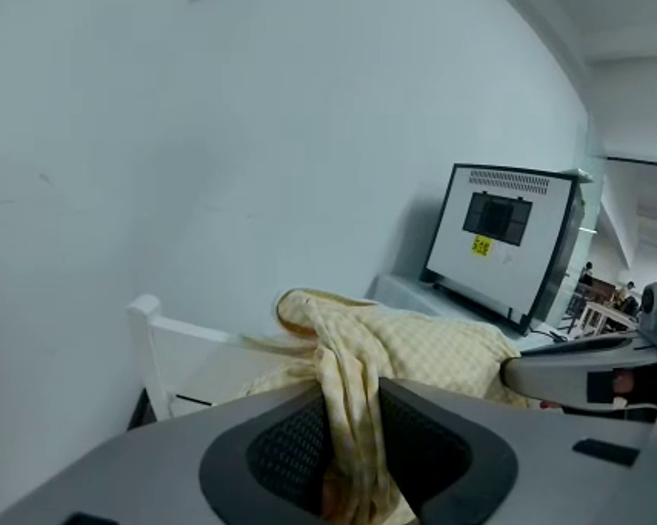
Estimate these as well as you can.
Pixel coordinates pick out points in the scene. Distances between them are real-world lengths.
Pixel (268, 90) and pixel (519, 214): distance? -> 0.870 m
Find the depth of pixel (188, 239). -> 0.731 m
Please estimate how far pixel (499, 83) lies from pixel (202, 402). -> 1.612 m
